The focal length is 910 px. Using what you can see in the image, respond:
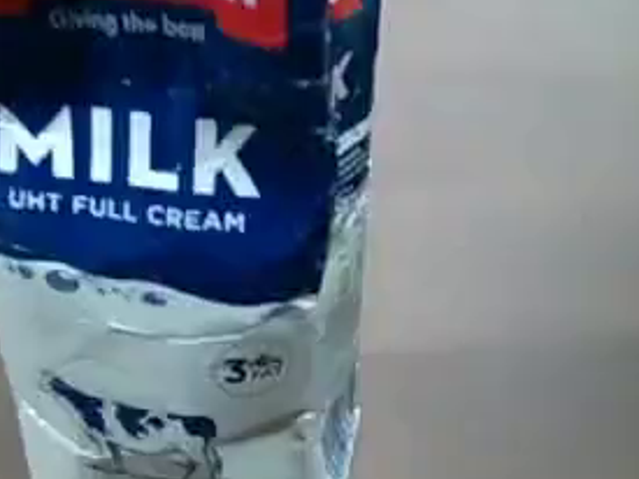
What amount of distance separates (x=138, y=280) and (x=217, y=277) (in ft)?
0.046

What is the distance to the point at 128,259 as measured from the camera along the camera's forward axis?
155mm

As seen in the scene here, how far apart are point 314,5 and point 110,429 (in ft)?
0.324

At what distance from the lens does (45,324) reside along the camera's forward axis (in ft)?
0.547

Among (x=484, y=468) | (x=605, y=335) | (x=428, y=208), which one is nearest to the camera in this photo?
(x=484, y=468)

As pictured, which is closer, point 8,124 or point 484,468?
point 8,124

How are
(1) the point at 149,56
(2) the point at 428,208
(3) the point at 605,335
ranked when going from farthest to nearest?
(2) the point at 428,208, (3) the point at 605,335, (1) the point at 149,56

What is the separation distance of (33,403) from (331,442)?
65mm

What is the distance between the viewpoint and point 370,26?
0.150 m

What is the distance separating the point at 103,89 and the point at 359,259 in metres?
0.066

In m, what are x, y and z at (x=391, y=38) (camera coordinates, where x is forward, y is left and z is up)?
(0.486, -0.038, 0.108)

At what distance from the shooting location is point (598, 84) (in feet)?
1.499

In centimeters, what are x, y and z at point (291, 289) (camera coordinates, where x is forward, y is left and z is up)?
(15.6, 0.5, -0.9)

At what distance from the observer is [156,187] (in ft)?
0.486

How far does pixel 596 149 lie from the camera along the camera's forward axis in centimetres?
40.9

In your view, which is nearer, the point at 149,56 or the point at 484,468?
the point at 149,56

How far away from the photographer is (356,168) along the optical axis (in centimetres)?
16.0

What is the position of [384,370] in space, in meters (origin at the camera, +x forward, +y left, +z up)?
(0.296, -0.021, -0.043)

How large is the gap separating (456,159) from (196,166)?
0.264m

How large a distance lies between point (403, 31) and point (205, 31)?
0.377 metres

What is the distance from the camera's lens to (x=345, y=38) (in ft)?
0.450

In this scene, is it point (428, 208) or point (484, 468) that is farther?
point (428, 208)

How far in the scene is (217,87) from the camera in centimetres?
13.7
